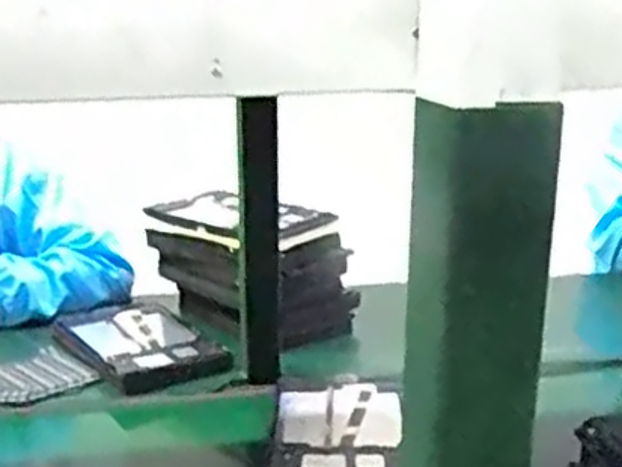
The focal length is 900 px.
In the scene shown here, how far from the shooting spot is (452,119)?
12.68 inches

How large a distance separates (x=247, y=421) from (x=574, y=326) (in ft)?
2.72

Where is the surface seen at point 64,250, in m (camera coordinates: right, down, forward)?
(-0.386, 0.029, 1.406)

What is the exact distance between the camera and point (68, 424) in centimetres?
109.9

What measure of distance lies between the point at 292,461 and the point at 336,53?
59.9 cm

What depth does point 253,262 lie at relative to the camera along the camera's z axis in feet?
3.56

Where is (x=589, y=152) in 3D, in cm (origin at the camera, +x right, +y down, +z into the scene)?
(54.0, -15.2, 176.8)

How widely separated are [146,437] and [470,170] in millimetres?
860

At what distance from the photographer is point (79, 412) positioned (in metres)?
1.11

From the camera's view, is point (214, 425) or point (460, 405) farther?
point (214, 425)

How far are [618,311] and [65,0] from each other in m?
1.49

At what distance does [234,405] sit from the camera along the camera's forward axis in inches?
43.55

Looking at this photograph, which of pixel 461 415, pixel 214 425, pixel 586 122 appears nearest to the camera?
pixel 461 415

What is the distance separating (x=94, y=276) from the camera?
141.2cm

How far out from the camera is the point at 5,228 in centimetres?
145.1

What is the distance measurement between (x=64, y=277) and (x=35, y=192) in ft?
0.52

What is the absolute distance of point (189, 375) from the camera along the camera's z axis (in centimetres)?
114.2

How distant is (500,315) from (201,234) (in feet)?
3.22

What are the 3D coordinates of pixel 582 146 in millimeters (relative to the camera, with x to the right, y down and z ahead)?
(522, -163, 1755)

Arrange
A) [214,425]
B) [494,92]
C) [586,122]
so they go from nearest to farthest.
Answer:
[494,92], [214,425], [586,122]

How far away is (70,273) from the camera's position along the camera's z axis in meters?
1.40

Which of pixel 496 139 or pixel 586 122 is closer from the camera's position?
pixel 496 139

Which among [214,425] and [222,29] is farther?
[214,425]
